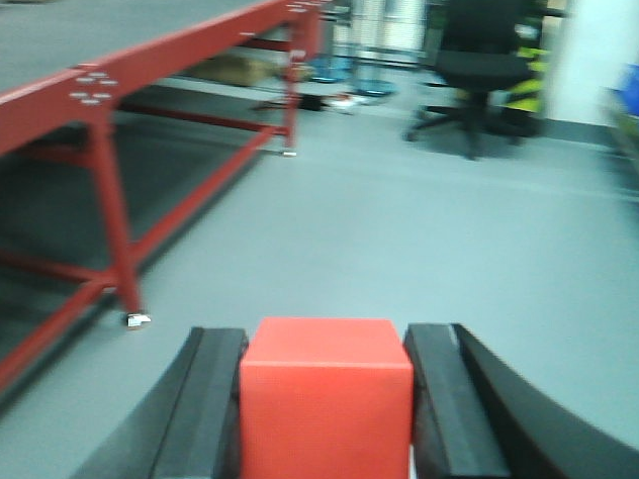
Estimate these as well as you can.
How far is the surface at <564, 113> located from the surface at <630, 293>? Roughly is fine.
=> My estimate is 1.76 m.
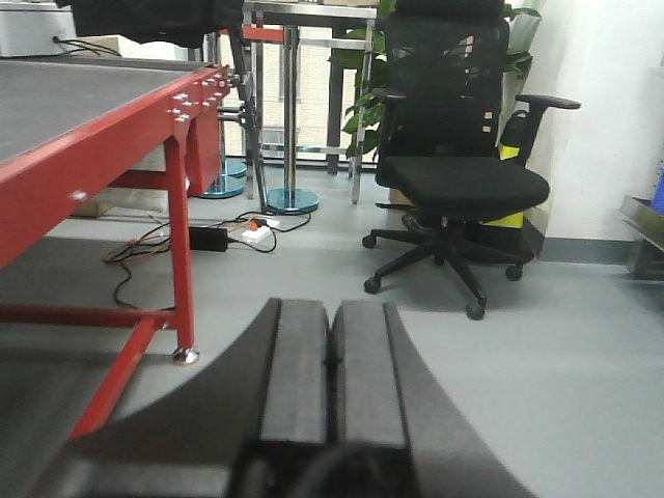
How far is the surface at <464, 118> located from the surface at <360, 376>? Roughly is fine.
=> My estimate is 2.06 m.
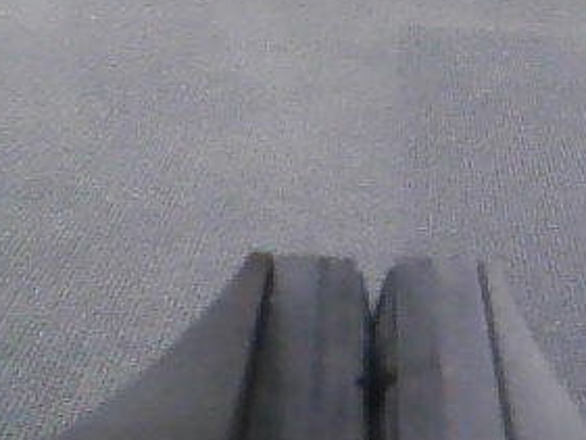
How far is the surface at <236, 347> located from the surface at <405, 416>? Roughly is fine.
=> My estimate is 0.02 m.
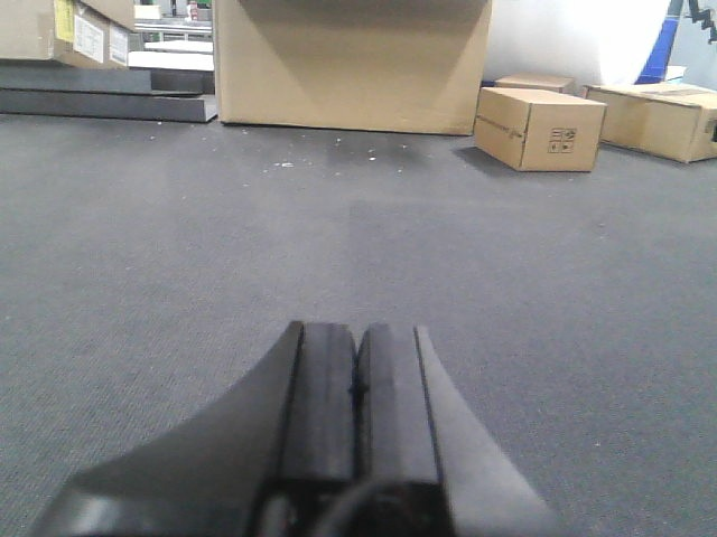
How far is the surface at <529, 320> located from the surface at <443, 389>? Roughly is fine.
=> My estimate is 0.33 m.
